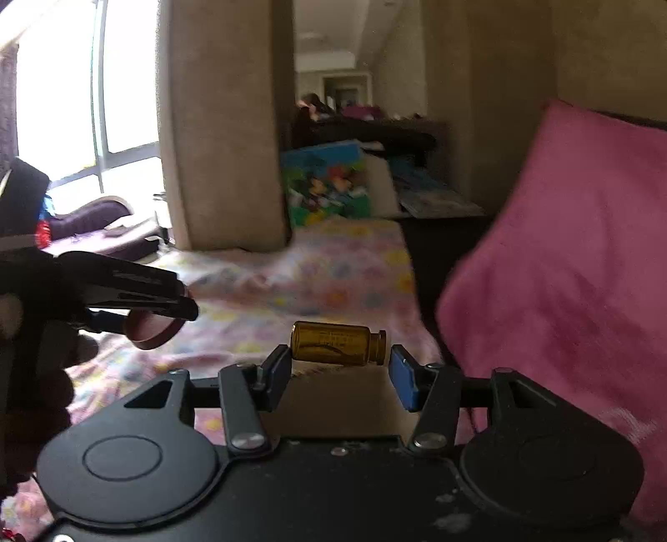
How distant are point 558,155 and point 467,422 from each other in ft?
1.457

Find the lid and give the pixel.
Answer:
[152,331]

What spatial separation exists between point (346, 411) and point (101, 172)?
2255 mm

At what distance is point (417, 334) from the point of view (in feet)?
1.947

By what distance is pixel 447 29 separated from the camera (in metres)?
0.793

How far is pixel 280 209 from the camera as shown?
928mm

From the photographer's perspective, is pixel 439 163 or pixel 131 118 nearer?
pixel 439 163

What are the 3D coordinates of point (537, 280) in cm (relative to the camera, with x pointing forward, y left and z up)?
(37.1, -27.1, -0.5)

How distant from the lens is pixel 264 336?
57.6 centimetres

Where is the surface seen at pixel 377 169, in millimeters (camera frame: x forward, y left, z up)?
(940, -110, 341)

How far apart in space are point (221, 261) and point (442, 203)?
68.3 centimetres

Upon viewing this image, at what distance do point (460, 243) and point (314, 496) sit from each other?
0.777m

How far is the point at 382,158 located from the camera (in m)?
0.954

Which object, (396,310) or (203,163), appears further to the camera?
(203,163)

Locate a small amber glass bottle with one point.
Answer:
(337, 343)

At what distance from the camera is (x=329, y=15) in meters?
2.863

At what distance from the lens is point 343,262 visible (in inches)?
27.35

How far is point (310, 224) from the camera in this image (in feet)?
3.040

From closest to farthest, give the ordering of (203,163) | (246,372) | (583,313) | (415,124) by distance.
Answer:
1. (246,372)
2. (583,313)
3. (203,163)
4. (415,124)
